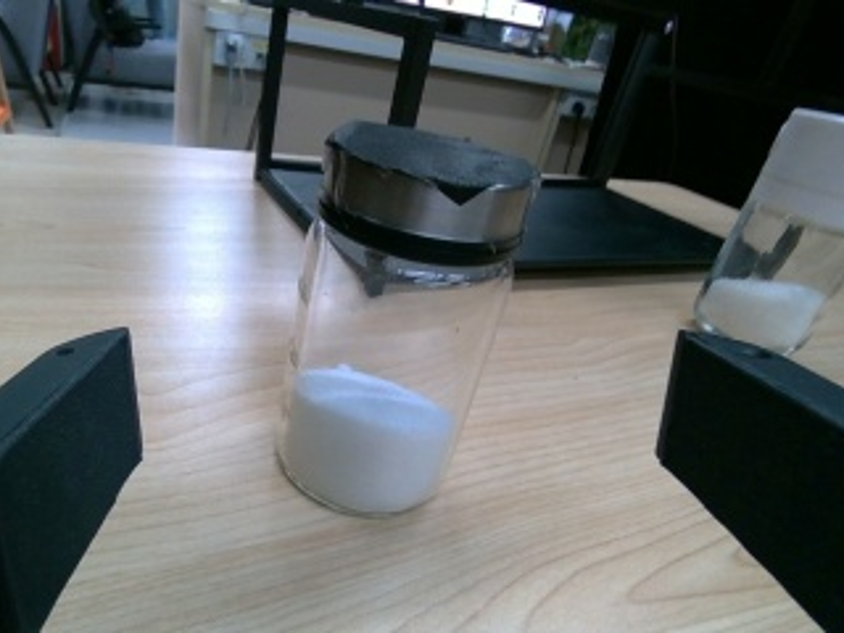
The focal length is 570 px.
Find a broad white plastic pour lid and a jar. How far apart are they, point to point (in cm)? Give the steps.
Broad white plastic pour lid: at (832, 172), depth ≈ 27.5 cm
Jar: at (418, 230), depth ≈ 13.2 cm
Gap in the image plane ≈ 22.6 cm
Depth gap = 27.5 - 13.2 = 14.3 cm
Total distance = √(gap in the image plane² + depth gap²) = √(22.6² + 14.3²) = 26.7 cm
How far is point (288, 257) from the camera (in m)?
0.336
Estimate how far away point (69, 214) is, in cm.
33.4
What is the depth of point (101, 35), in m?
2.942
